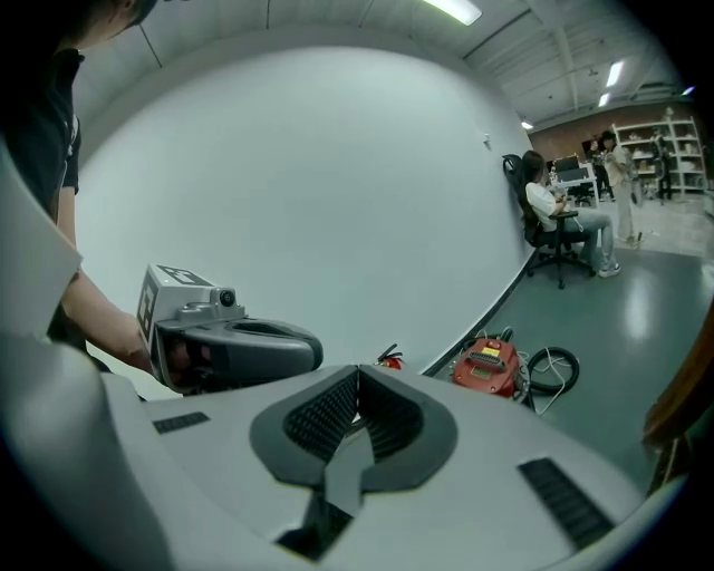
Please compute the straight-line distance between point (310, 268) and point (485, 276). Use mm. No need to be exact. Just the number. 1179
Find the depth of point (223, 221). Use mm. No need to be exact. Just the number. 526
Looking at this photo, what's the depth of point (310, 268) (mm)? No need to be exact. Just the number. 660
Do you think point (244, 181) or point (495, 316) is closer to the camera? point (244, 181)
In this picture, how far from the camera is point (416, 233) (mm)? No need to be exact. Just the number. 802
